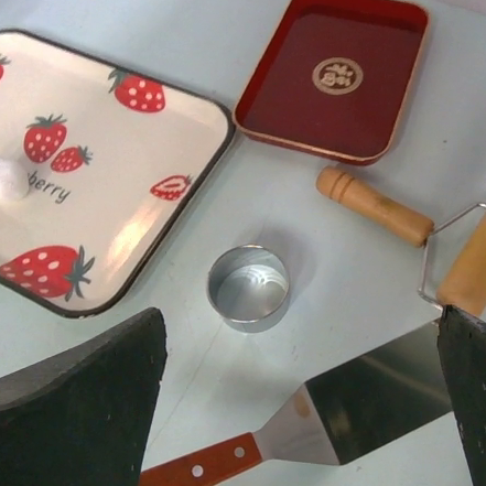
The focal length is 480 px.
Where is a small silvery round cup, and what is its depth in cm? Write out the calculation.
Pixel: (248, 274)
Edge pixels: (248, 245), (248, 332)
Size in pixels = 332 - 245 = 87 px
Actual size: about 7.5 cm
Depth = focal length * actual size / size in pixels = 480 * 7.5 / 87 = 41.4 cm
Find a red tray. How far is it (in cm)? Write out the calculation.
Pixel: (323, 100)
Edge pixels: (264, 54), (409, 90)
Size in pixels = sqrt((409 - 264)^2 + (90 - 54)^2) = 149 px
Actual size: about 16.9 cm
Depth = focal length * actual size / size in pixels = 480 * 16.9 / 149 = 54.4 cm
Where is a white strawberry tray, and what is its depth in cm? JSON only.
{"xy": [118, 139], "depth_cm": 50.6}
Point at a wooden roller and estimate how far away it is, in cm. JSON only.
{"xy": [485, 258], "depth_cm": 39.2}
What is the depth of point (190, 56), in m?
0.552
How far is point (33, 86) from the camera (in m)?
0.544
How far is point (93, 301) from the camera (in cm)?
42.8
